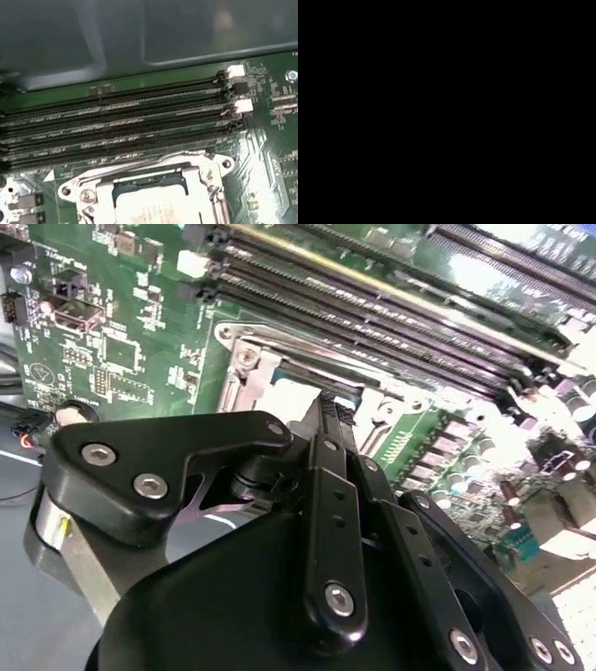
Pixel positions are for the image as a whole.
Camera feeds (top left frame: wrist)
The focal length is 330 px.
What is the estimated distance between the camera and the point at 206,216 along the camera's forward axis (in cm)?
18.0

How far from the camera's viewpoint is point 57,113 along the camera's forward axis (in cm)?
19.6

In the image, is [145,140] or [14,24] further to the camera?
[145,140]

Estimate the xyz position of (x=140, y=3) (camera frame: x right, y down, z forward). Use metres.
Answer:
(-0.003, -0.044, 0.137)

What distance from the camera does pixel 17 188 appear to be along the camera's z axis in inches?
7.34

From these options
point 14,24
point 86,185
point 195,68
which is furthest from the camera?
point 195,68

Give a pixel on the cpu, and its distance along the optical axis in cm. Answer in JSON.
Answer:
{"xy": [154, 220], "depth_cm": 17.7}

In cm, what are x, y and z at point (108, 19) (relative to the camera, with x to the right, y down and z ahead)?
(-1.8, -4.0, 14.6)

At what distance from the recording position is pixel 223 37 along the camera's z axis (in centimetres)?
18.2

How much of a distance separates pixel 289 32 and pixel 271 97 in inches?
1.52

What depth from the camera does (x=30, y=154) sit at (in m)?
0.191

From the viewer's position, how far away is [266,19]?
17.1 centimetres

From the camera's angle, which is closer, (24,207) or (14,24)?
(14,24)

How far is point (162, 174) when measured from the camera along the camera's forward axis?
0.613ft

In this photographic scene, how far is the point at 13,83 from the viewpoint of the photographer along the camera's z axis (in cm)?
19.4

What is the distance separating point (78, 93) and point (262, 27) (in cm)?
11.0

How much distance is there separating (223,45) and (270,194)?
0.090 m

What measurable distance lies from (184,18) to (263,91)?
8.0cm
